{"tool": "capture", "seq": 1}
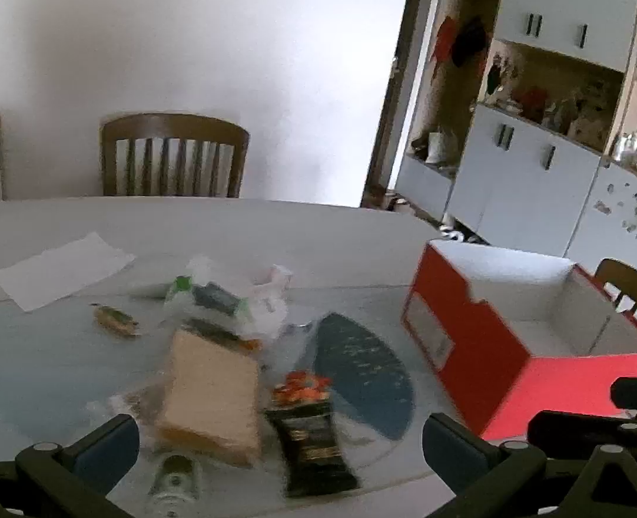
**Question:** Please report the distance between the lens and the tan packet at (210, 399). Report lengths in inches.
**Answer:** 12.2 inches.

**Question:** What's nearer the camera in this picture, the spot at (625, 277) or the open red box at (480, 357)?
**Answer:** The open red box at (480, 357).

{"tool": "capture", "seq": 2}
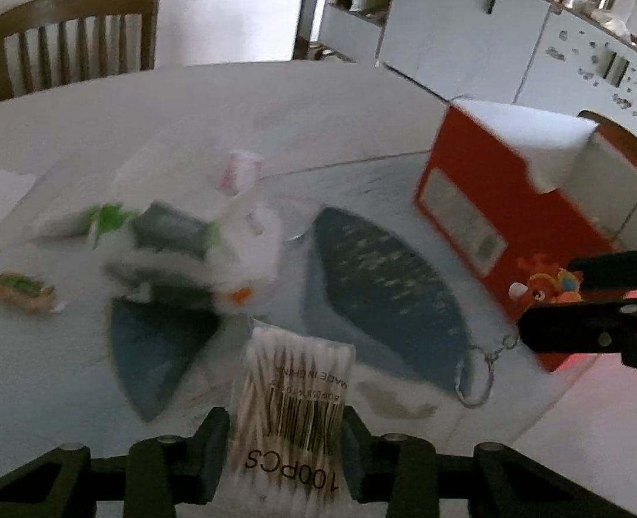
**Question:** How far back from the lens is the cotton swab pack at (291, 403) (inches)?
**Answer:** 5.7 inches.

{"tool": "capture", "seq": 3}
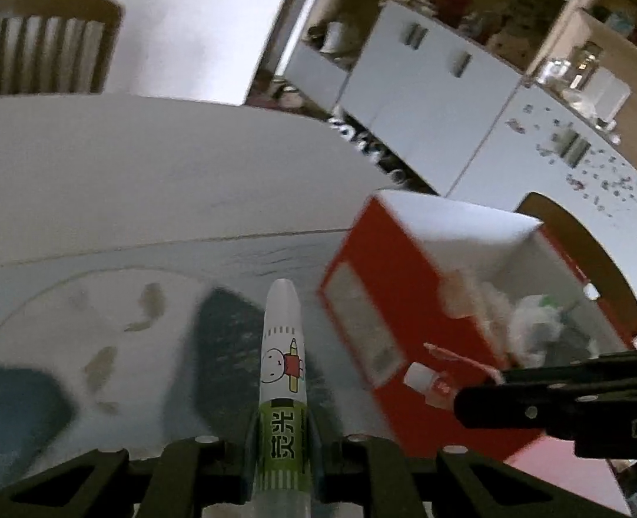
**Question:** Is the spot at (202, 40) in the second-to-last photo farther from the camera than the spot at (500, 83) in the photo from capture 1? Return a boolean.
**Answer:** False

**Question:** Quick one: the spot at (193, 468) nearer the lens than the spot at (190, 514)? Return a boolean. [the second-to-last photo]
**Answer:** True

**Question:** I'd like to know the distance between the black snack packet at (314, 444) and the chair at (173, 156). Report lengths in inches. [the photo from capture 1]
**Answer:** 47.7 inches.

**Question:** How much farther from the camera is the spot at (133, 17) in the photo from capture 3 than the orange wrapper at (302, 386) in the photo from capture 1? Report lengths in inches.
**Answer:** 24.1 inches.

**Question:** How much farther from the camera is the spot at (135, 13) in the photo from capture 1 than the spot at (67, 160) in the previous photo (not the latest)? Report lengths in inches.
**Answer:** 28.0 inches.

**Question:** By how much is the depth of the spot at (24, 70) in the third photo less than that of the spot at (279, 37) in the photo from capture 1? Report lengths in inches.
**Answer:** 15.8 inches.

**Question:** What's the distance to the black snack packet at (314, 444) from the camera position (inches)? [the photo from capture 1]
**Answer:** 12.4 inches.

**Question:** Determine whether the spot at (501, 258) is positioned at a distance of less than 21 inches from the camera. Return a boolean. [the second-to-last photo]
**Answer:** True

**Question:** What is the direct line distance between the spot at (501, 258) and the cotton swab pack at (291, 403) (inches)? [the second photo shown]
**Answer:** 9.5 inches.

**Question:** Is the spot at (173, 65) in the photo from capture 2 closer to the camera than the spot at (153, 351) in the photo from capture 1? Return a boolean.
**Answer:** False

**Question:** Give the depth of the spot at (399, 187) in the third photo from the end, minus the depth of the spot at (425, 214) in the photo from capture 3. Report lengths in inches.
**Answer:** 120.2 inches.

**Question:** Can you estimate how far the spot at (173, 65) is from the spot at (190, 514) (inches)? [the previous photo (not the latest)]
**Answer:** 50.7 inches.

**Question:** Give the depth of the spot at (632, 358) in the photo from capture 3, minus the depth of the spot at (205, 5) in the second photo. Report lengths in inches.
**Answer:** -36.9 inches.

